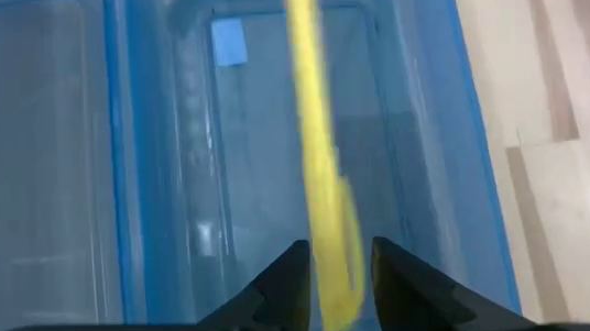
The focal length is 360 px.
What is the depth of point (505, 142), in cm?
19.1
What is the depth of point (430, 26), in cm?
17.4
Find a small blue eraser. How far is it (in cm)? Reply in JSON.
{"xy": [227, 28], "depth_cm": 18.5}
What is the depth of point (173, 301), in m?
0.16
